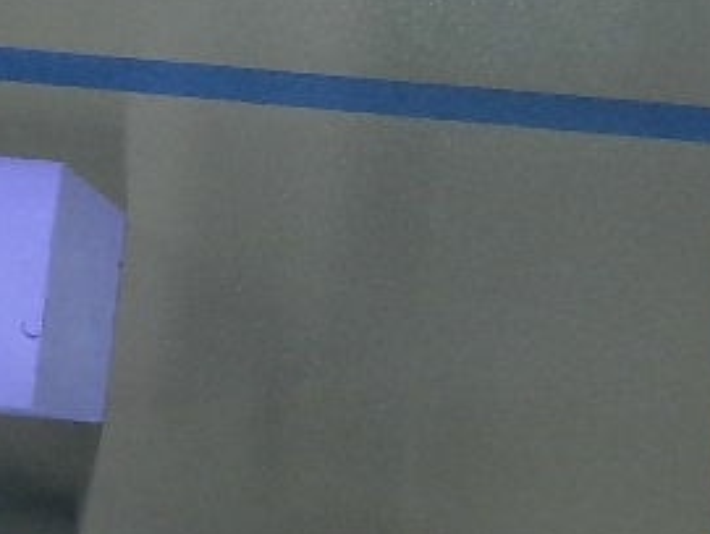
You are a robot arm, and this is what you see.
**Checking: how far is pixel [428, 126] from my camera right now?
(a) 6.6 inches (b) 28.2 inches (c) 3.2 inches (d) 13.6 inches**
(d)

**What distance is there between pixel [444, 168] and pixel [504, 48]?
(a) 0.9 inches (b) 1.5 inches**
(b)

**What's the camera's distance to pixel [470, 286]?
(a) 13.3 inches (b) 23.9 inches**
(a)

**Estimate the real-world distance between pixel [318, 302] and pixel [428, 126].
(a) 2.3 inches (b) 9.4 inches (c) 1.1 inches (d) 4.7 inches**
(a)

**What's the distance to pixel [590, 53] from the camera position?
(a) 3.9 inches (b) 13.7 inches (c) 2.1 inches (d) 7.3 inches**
(b)

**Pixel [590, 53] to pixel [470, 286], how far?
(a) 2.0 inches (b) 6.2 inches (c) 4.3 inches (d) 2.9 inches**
(d)

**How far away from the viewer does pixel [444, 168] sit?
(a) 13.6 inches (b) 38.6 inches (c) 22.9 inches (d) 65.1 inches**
(a)

